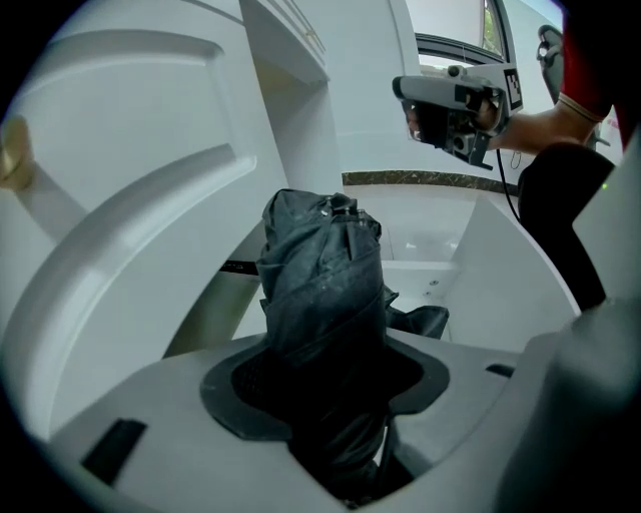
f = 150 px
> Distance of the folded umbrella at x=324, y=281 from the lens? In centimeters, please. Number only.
7.3
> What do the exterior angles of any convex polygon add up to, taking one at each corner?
They always add up to 360 degrees.
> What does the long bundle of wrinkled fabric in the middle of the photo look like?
a folded black umbrella
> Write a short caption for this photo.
Gripper view inside a white room
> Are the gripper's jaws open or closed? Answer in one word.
Open
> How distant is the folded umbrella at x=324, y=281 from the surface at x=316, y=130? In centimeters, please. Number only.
76.4
